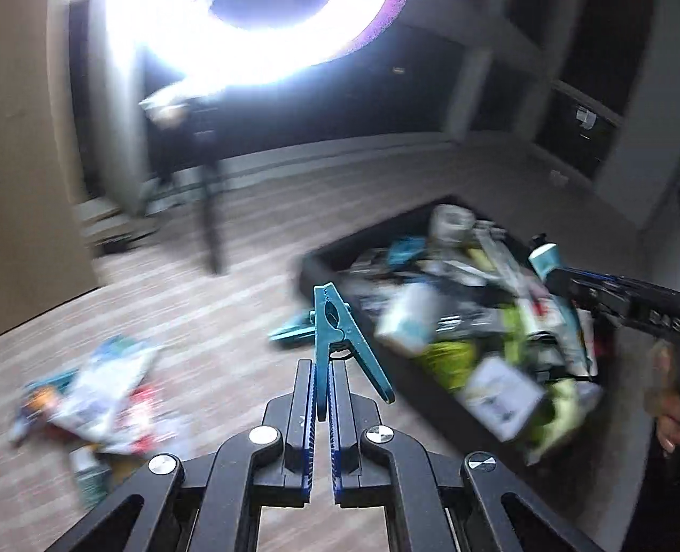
<question>The teal plastic clothespin at (336, 328) and the black rectangular container at (328, 253): distance?</question>
<answer>Estimated: 0.207m.</answer>
<question>What's the camera's distance to the black rectangular container at (328, 253)?</question>
<answer>Somewhere near 0.333m.</answer>
<question>How far from the camera would you say the spot at pixel (250, 141) is?</question>
<answer>Around 0.497m.</answer>
<question>Can you tell how far the teal plastic clothespin at (336, 328) is from the camera?</question>
<answer>The camera is 0.131m from the teal plastic clothespin at (336, 328).</answer>
<question>Depth of the checked carpet at (221, 317) from the viewer?</question>
<answer>Its depth is about 0.294m.</answer>
<question>Judging from the image, how far is the checked carpet at (221, 317) from the spot at pixel (53, 280)?</question>
<answer>I'd say 0.187m.</answer>
<question>I need the actual distance from the spot at pixel (587, 153) to the spot at pixel (544, 182), not the on-screen one.</question>
<answer>Roughly 0.629m in a straight line.</answer>
